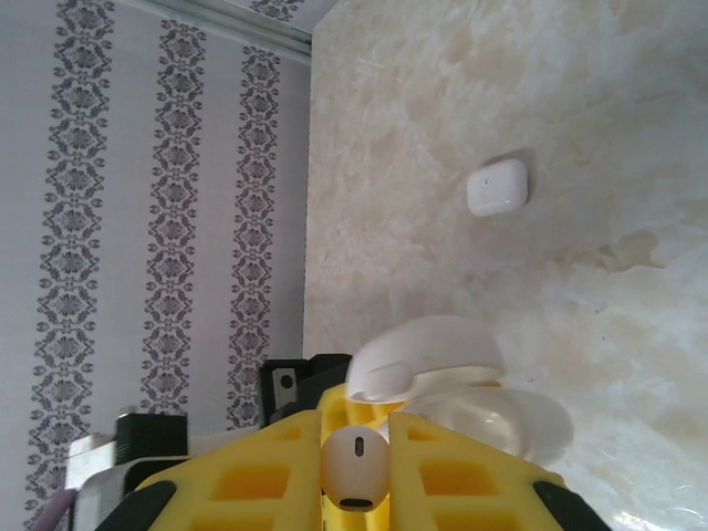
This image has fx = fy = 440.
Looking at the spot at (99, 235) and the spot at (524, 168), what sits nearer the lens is the spot at (524, 168).
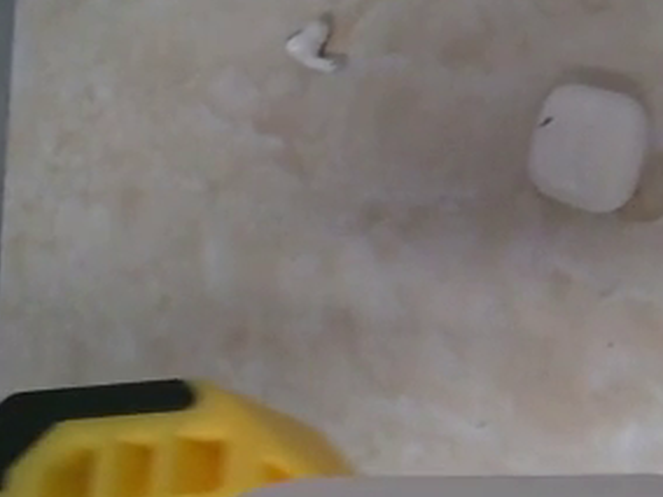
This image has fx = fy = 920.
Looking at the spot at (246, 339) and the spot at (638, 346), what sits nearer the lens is the spot at (638, 346).
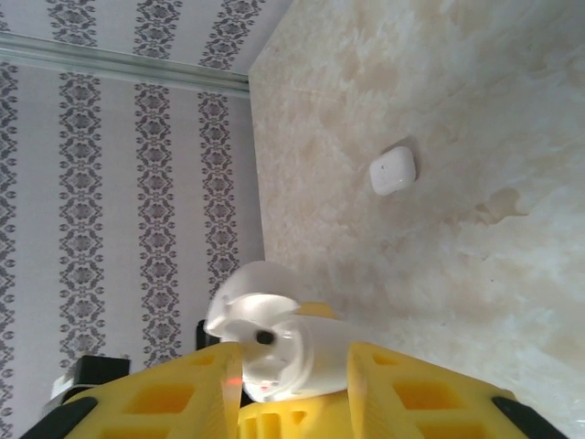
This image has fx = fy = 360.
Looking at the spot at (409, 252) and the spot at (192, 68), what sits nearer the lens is the spot at (409, 252).
